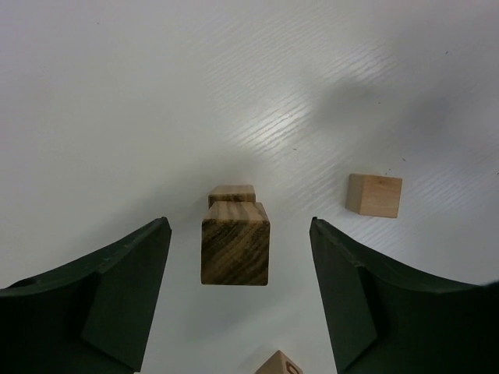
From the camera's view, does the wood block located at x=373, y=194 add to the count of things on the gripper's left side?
no

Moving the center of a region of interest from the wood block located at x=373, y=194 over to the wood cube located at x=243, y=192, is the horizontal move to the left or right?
left

